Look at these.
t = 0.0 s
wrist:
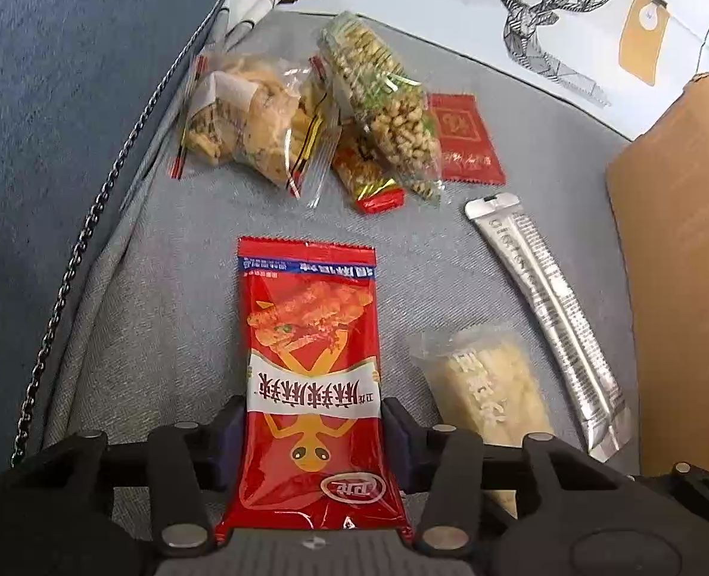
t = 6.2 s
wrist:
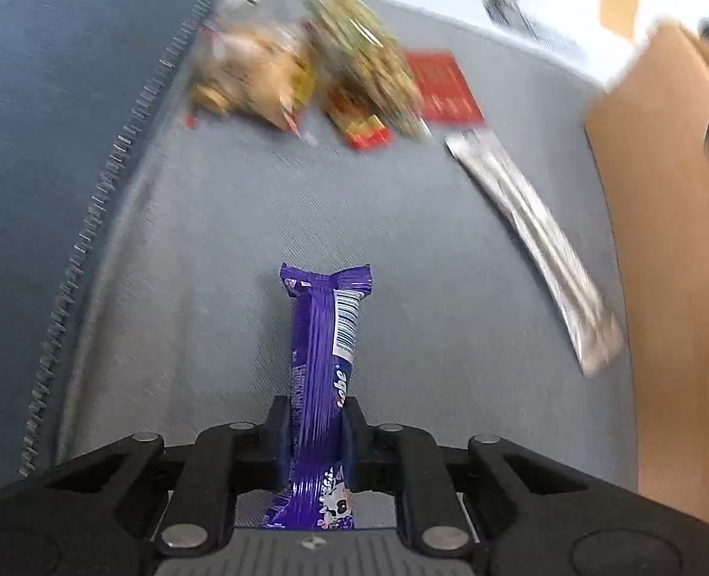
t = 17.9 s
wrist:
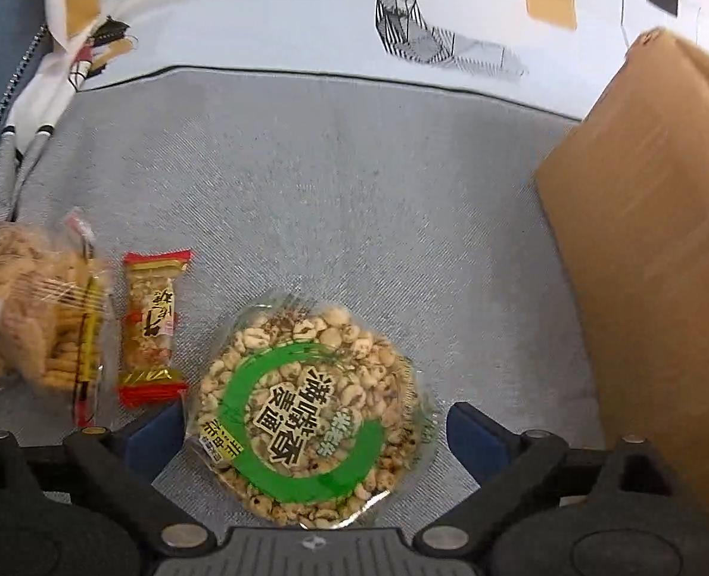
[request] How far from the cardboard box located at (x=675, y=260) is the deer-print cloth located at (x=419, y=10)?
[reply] 28cm
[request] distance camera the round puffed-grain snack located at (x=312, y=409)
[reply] 15cm
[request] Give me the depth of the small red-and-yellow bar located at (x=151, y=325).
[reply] 16cm
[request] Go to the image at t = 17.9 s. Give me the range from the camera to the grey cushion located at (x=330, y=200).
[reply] 21cm
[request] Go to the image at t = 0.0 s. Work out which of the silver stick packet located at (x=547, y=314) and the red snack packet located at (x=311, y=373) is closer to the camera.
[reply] the red snack packet
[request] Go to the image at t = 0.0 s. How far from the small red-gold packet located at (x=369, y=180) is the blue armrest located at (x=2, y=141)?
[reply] 17cm
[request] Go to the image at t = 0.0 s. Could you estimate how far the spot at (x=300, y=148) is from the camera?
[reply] 19cm
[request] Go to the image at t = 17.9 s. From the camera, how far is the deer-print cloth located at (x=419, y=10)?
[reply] 31cm
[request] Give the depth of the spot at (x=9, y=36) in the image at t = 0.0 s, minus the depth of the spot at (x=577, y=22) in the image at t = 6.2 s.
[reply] -33cm
